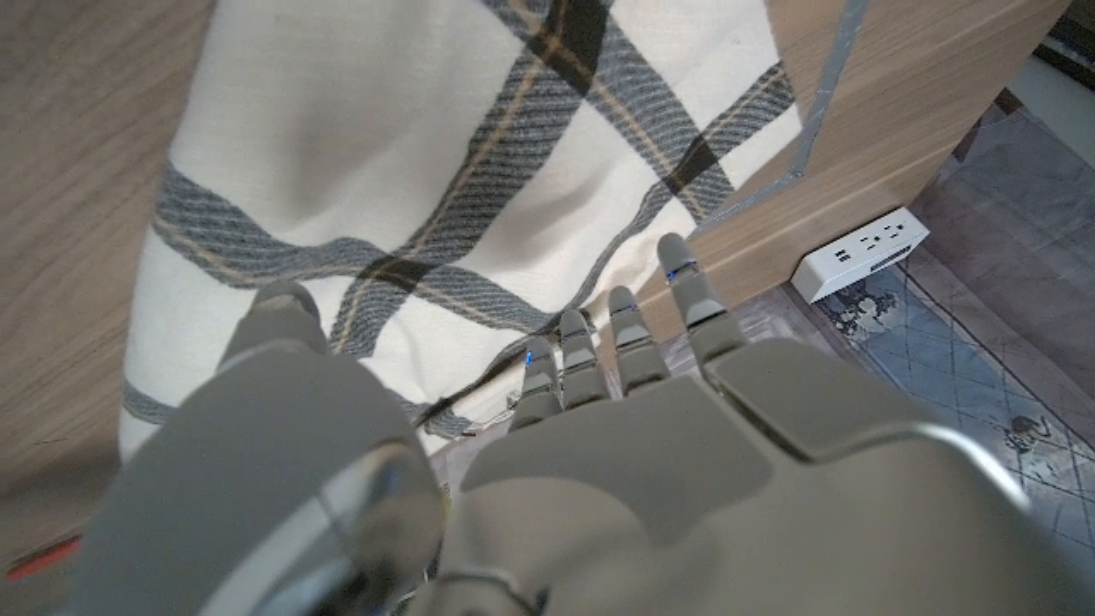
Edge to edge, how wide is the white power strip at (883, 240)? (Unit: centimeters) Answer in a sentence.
The breadth of the white power strip at (883, 240) is about 5.6 cm.

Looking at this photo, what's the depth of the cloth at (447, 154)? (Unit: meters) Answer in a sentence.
From the viewpoint of this photo, the cloth at (447, 154) is 0.185 m away.

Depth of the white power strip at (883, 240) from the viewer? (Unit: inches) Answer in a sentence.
The depth of the white power strip at (883, 240) is 19.6 in.

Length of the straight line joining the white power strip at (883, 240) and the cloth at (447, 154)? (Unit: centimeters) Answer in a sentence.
Between the white power strip at (883, 240) and the cloth at (447, 154), the distance is 58.6 cm.

